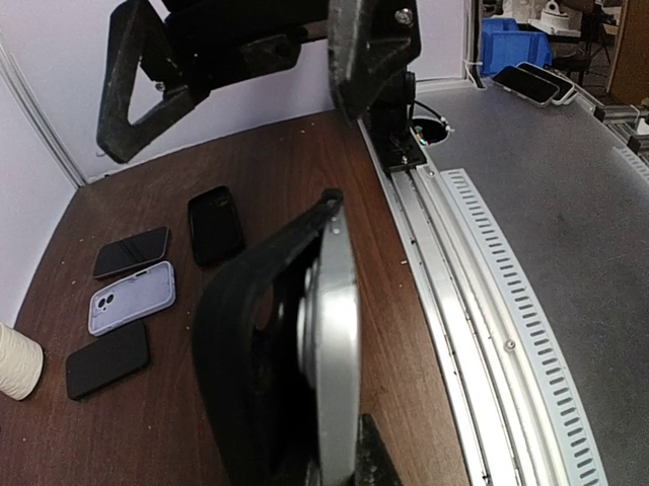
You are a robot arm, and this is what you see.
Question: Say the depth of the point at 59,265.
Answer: 51.4 cm

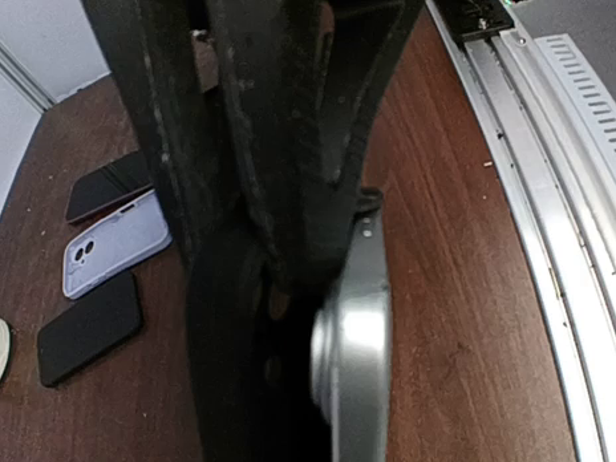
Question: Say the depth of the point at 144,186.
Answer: 47.7 cm

